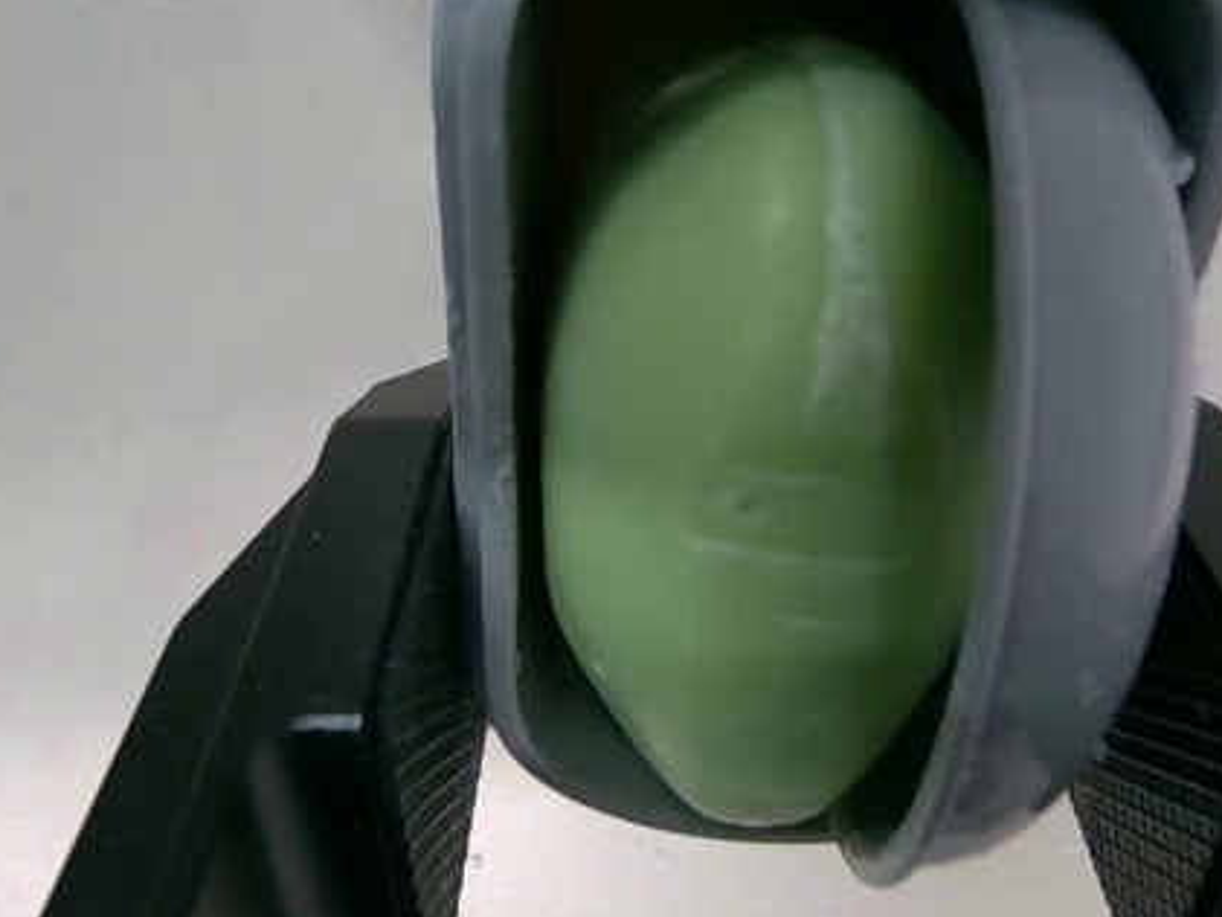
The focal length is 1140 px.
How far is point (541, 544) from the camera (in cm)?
6.8
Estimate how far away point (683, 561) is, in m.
0.06
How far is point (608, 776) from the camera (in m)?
0.07
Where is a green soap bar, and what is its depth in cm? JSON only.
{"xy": [767, 410], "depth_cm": 5.4}
